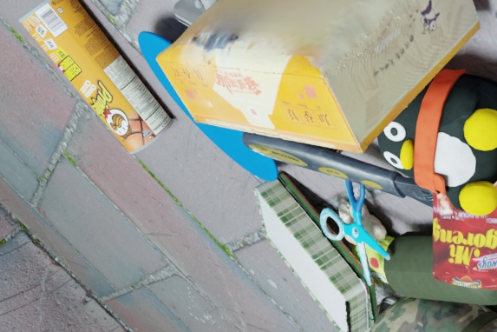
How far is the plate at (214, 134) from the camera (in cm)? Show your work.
Edge pixels: (139, 33), (268, 181)
Real size ≈ 22.8 cm
Size in the image = √((268 − 139)² + (181 − 33)²) = 196 px
Focal length ≈ 800 px
Depth = focal length × real size ÷ size in the image = 800 × 22.8 ÷ 196 = 93.1 cm
